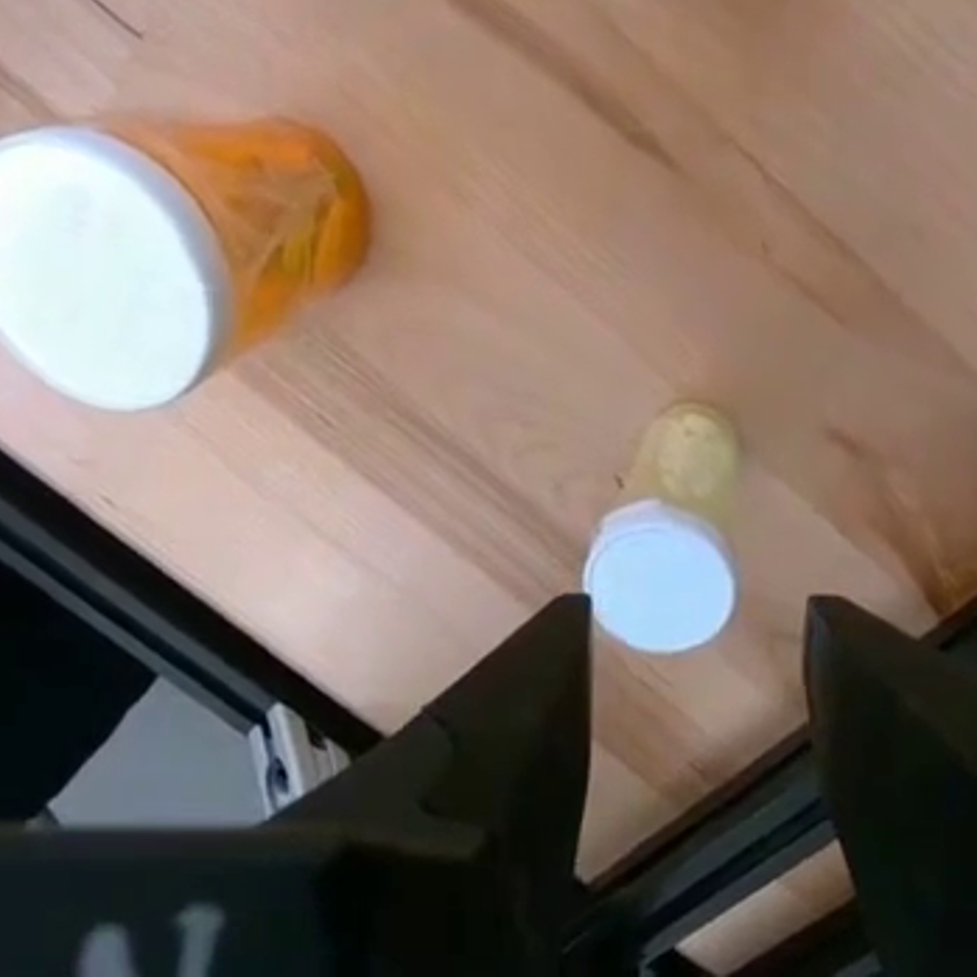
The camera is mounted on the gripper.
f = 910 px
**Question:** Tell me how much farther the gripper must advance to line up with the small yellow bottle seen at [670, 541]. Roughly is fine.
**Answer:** 4 cm.

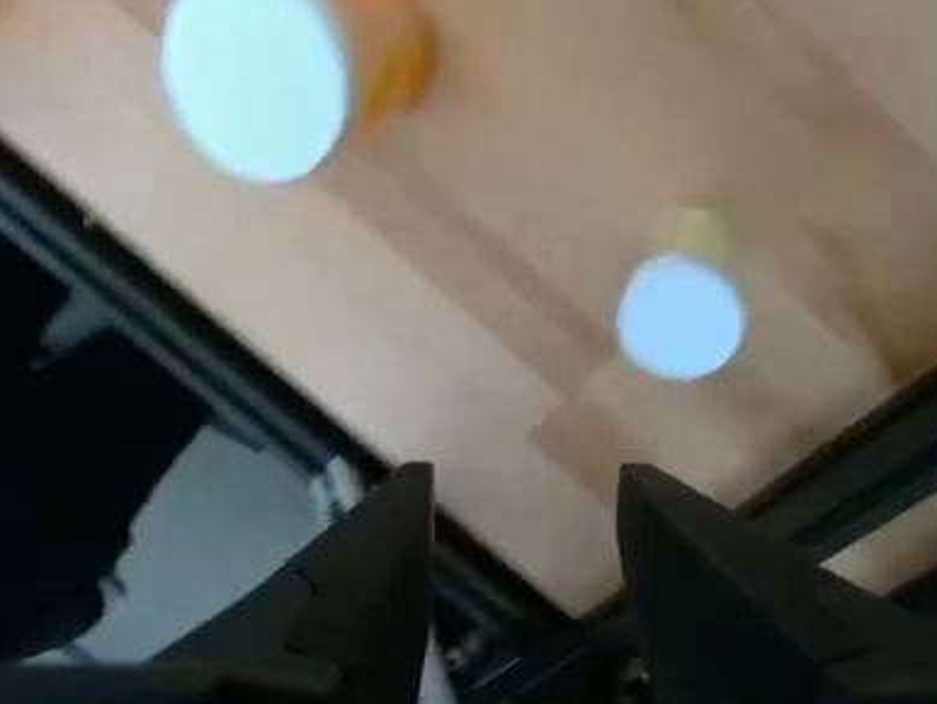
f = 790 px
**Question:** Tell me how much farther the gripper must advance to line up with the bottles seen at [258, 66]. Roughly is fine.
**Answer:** 8 cm.

